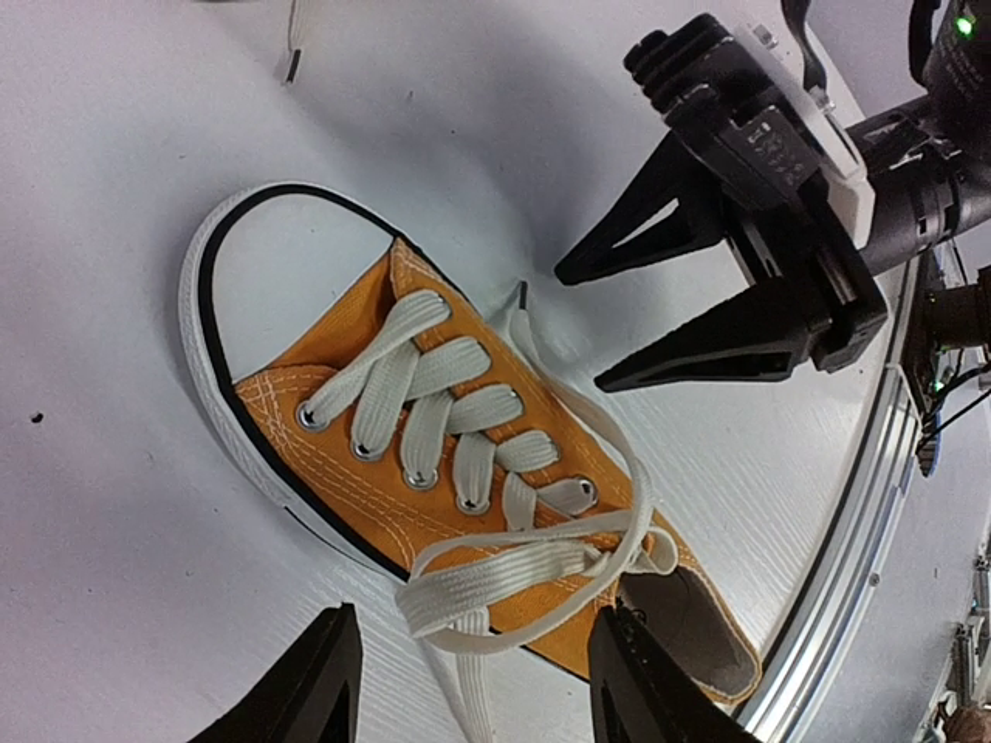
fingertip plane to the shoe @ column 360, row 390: 2.2 in
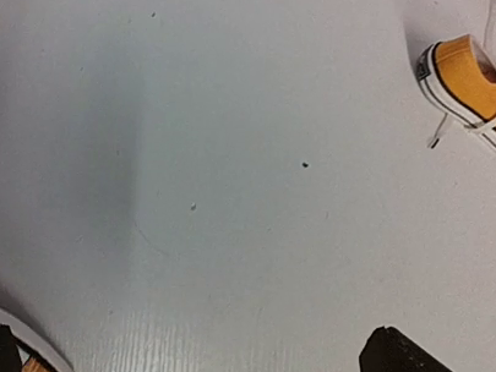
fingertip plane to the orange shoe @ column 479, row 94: 10.8 in
